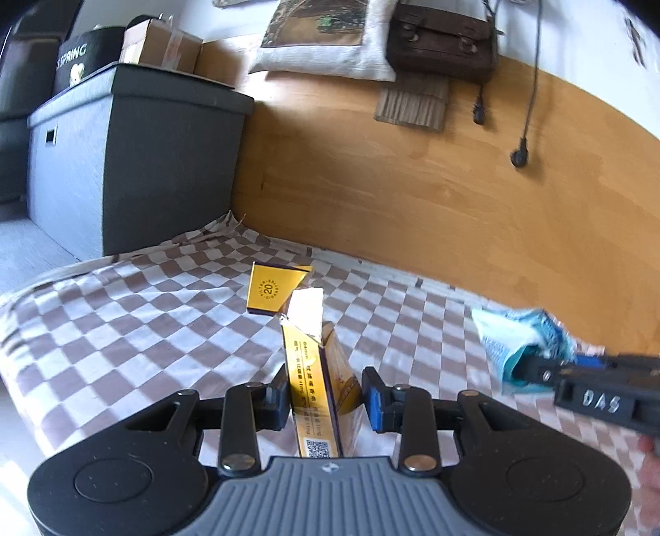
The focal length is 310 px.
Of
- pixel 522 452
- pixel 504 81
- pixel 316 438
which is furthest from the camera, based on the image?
pixel 504 81

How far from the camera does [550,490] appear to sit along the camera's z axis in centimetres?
4.2

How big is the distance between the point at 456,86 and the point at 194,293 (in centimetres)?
59.6

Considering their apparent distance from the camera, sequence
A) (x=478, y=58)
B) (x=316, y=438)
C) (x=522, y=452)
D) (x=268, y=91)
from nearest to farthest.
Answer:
(x=522, y=452) → (x=316, y=438) → (x=478, y=58) → (x=268, y=91)

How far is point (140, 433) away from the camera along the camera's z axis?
0.06 meters

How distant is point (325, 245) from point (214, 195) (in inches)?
10.93

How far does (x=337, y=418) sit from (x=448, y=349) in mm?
369

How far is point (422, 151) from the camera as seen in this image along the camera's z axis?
20.49 inches

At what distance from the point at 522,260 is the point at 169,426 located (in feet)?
2.04

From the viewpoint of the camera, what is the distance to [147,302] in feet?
1.25

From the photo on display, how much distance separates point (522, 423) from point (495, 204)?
1.796 ft

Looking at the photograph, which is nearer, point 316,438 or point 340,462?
point 340,462

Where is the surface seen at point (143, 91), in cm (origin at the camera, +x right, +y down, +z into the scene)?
(-29.9, -33.7, 33.9)

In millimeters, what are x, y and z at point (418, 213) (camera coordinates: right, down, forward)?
(173, -171, 568)

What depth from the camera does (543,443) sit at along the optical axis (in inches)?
2.26

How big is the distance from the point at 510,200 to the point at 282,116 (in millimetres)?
511

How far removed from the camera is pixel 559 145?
40.5cm

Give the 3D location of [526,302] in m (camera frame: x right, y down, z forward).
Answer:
(0.402, 0.004, 0.537)

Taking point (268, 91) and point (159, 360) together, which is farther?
point (268, 91)

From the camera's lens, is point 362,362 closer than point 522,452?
No

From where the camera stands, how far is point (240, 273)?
0.53 m

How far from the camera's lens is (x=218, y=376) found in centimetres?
29.8

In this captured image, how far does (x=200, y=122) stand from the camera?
19.40 inches
